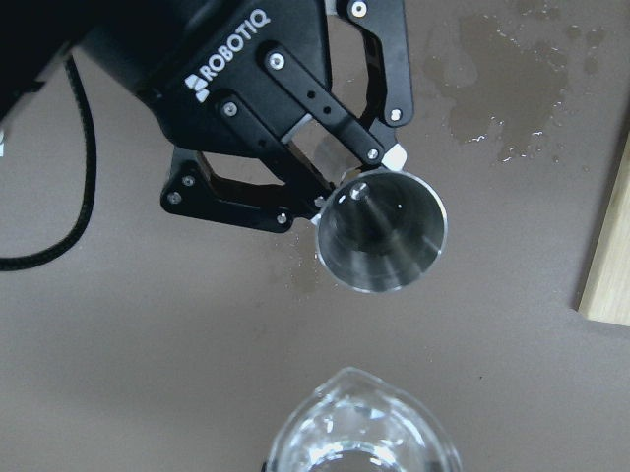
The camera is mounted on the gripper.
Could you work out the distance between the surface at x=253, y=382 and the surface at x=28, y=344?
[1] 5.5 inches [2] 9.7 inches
2
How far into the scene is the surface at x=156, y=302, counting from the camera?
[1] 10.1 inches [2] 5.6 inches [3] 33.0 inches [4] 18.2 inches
4
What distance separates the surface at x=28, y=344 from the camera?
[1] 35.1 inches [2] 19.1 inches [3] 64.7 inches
2
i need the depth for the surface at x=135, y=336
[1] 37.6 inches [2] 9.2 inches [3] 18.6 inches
3
